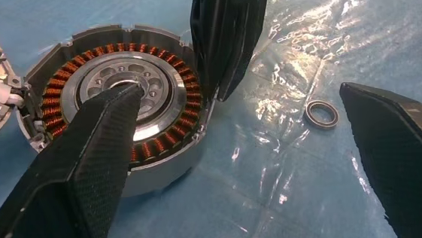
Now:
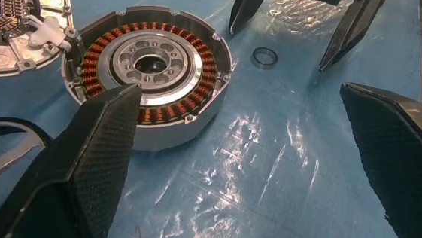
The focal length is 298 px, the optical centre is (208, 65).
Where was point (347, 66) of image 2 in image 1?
out of view
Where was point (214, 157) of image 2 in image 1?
out of view
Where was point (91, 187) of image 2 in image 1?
on the gripper
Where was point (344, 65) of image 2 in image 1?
hidden
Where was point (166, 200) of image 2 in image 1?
out of view
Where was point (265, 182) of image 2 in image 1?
out of view
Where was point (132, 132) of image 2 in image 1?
on the gripper
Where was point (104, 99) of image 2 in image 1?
on the gripper
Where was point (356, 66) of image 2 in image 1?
out of view
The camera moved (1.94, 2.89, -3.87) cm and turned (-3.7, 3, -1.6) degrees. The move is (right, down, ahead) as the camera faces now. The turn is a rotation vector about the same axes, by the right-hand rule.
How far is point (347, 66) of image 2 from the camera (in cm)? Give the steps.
Same point in image 1: out of view, so can't triangulate
Depth by eye ≈ 25.3 cm
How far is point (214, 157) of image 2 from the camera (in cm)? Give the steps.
Same point in image 1: out of view, so can't triangulate
Depth by eye ≈ 18.1 cm
